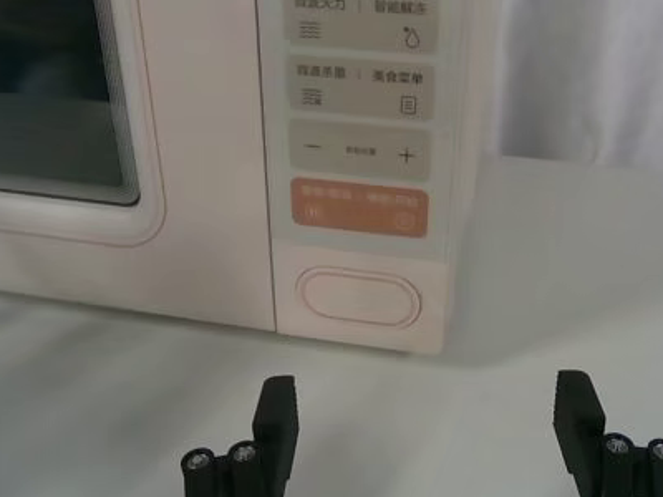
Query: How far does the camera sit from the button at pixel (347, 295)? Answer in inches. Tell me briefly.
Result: From where the picture was taken, the button at pixel (347, 295) is about 11.7 inches away.
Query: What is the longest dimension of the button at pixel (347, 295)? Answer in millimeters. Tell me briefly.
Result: Tip to tip, the button at pixel (347, 295) measures about 57 millimeters.
